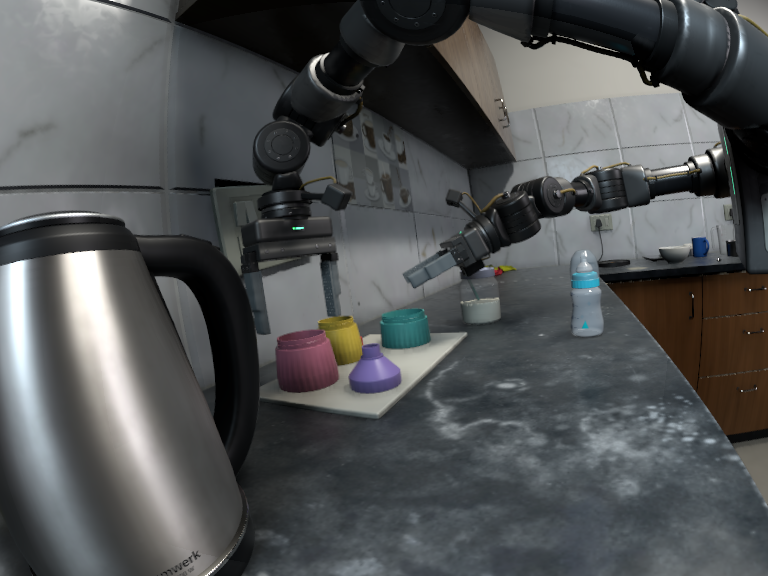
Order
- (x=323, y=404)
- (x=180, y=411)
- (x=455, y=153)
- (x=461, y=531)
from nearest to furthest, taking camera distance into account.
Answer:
1. (x=180, y=411)
2. (x=461, y=531)
3. (x=323, y=404)
4. (x=455, y=153)

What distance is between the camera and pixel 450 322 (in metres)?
0.771

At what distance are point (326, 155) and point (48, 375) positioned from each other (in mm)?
789

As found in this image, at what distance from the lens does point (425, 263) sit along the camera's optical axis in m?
0.657

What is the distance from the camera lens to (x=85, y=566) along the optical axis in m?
0.083

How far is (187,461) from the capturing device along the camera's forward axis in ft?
0.450

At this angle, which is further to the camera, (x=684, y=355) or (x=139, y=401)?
(x=684, y=355)

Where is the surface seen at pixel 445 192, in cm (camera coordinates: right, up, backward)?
(27.6, 42.8, -158.5)

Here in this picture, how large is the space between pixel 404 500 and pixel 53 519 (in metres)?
0.199

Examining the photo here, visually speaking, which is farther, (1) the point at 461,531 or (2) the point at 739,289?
(2) the point at 739,289

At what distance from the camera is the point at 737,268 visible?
36.94 inches

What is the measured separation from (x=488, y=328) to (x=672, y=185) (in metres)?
0.524

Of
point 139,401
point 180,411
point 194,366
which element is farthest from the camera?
point 194,366

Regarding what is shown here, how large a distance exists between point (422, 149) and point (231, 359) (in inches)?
51.54

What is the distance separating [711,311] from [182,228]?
1.691 metres

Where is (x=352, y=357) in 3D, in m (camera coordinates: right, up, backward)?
(-0.046, -0.102, -0.527)

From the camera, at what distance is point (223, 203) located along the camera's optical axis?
52.9cm

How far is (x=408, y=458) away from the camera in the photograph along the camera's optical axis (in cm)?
26.3

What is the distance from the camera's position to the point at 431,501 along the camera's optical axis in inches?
8.06

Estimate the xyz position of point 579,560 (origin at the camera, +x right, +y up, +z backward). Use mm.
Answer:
(96, -134, -126)

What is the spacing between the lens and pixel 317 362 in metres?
0.427

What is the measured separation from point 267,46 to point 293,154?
1.268 ft

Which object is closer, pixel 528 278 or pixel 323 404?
pixel 323 404
